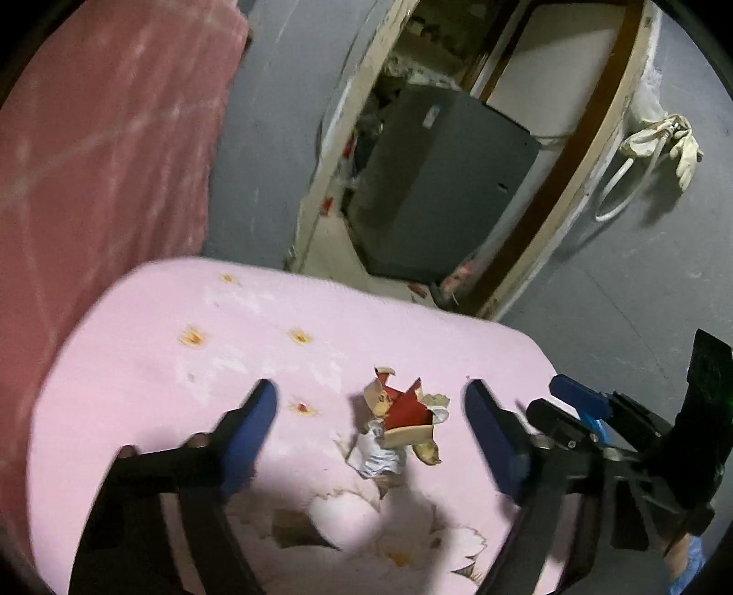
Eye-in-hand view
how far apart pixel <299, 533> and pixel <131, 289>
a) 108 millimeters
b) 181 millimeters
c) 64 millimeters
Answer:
b
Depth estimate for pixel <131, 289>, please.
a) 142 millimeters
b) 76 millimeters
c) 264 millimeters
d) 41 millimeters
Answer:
a
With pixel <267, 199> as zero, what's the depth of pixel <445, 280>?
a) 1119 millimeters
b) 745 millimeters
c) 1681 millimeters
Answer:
b
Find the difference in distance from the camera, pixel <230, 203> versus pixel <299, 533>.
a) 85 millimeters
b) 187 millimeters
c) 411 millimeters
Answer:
c
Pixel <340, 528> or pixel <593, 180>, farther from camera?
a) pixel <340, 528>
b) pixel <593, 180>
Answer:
b
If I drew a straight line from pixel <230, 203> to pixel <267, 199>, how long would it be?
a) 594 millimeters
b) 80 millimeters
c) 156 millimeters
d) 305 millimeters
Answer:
b
